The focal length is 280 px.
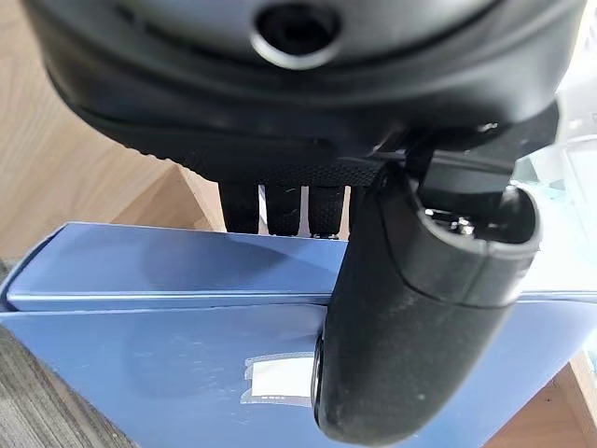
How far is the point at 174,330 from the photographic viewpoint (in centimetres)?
10.5

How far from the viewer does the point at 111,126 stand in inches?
2.20

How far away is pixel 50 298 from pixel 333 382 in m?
0.099

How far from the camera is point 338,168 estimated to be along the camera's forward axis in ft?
0.277

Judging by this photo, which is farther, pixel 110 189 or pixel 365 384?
pixel 110 189

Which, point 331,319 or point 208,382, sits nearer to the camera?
point 331,319

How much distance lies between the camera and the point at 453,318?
0.054 m

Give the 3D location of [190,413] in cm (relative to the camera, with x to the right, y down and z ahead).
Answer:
(-6.4, 9.4, 15.0)

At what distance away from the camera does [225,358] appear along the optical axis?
11.9 centimetres

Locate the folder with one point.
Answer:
[140,307]

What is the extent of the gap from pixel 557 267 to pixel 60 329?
8.19 inches

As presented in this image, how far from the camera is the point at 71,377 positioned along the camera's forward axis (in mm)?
121

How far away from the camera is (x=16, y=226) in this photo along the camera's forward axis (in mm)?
437

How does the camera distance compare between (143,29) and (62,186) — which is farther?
(62,186)

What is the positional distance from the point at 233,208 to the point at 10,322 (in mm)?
89

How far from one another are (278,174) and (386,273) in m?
0.049

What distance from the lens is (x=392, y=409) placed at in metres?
0.071

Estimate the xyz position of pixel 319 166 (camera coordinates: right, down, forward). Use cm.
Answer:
(0.2, -2.0, 7.9)
